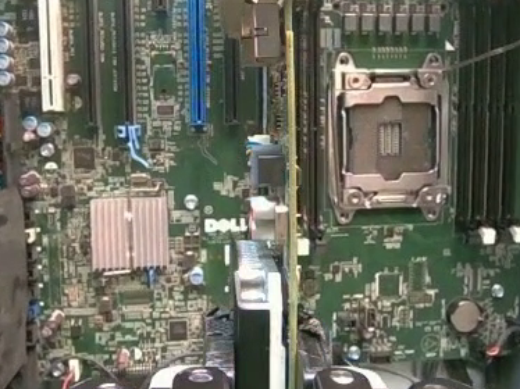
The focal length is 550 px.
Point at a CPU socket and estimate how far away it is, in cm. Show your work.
Pixel: (390, 113)
Edges: (387, 69), (389, 207)
Span in the image = √((389 − 387)² + (207 − 69)²) = 138 px
True span ≈ 8.3 cm
Depth = focal length × true span / span in the image = 550 × 8.3 / 138 = 33.1 cm
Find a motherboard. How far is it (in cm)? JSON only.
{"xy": [145, 136], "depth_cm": 32.1}
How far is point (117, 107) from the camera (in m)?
0.32
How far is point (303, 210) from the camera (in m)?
0.33
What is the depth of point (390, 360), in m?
0.35
